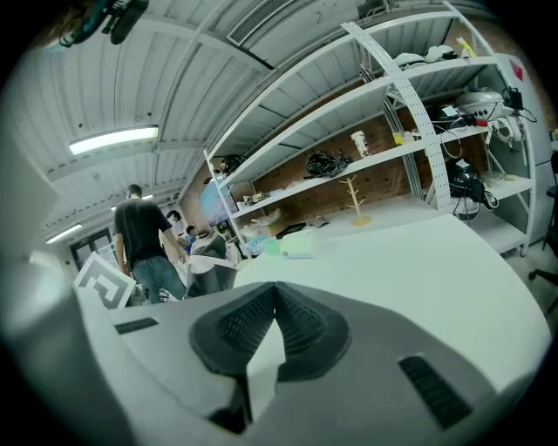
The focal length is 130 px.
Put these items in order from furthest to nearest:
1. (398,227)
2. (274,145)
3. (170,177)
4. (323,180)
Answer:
(170,177) > (274,145) > (323,180) > (398,227)

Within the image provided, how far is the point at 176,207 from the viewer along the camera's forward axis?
15.196ft

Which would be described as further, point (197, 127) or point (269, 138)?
point (197, 127)

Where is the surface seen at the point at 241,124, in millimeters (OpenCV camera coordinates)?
(-362, -967, 1126)

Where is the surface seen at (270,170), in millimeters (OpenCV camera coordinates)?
(-103, -699, 1771)

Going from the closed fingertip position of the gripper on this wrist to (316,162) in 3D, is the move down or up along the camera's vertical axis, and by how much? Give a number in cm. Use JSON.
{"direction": "up", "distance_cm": 46.1}

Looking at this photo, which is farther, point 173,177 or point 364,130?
point 173,177

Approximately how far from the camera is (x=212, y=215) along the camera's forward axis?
2.36m

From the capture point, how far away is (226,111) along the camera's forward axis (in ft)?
6.25

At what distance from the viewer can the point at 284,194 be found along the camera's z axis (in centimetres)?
109.0

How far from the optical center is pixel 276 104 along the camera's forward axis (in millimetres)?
1030

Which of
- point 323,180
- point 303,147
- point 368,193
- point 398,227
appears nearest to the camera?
point 398,227

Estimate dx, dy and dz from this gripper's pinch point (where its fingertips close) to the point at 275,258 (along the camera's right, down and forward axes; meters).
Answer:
(-0.002, 0.110, 0.441)

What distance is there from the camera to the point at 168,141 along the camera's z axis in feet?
6.13

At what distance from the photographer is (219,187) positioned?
158.0cm

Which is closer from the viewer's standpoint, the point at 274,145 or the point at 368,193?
the point at 274,145

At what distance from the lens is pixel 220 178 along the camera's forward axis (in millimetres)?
1691

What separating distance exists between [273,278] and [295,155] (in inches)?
58.68

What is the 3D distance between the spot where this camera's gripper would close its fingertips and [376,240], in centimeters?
39.7

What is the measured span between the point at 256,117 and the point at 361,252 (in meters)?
1.45

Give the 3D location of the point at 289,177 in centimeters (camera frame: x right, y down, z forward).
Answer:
(15.7, -57.2, 169.6)

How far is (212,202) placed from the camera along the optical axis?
2.20 metres

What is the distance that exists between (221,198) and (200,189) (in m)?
2.17

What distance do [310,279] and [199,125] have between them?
9.783 feet

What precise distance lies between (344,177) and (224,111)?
2.36 m

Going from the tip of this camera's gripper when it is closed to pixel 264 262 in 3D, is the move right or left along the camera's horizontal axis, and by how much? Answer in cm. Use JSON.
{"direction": "left", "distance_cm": 5.1}

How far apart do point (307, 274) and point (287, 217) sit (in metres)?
1.36
